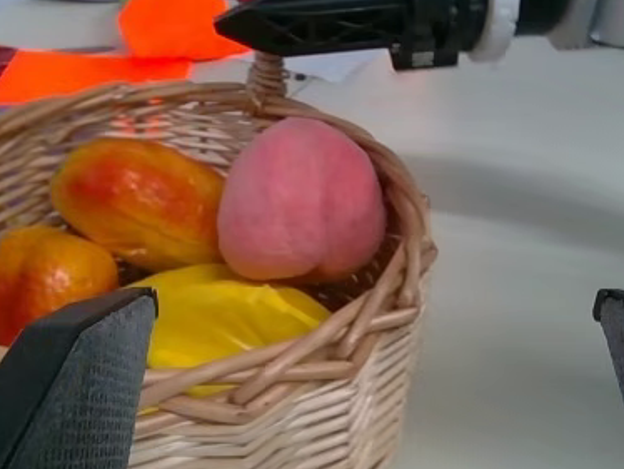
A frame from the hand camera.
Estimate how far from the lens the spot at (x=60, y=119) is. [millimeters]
301
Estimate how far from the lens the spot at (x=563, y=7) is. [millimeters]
276
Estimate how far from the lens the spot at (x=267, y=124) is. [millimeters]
316
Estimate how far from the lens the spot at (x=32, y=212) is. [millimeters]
303
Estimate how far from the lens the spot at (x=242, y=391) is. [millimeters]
171
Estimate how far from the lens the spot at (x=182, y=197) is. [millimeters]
295
